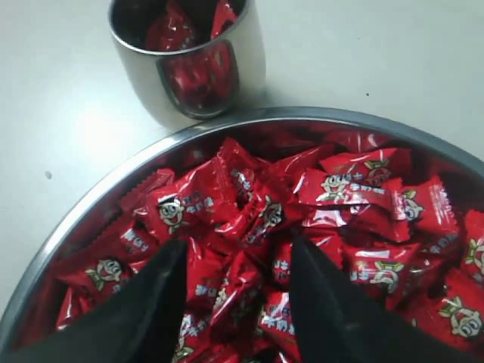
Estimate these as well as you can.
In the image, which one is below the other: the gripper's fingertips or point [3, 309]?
Point [3, 309] appears below the gripper's fingertips in the image.

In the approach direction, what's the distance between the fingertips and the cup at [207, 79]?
7.3 cm in the pointing direction.

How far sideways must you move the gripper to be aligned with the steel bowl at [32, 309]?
Should be 8.7 cm left.

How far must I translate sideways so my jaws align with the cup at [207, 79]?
It comes to 1.4 cm left.

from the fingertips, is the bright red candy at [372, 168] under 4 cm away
no

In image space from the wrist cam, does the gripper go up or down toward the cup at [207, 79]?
Should be up.

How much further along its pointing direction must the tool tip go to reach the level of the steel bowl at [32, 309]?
About 2.7 cm, forward only.

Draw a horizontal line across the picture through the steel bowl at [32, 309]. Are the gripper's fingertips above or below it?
In the picture, the gripper's fingertips are above the steel bowl at [32, 309].

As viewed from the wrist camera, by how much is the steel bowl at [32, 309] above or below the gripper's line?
4.0 cm down relative to the gripper axis.

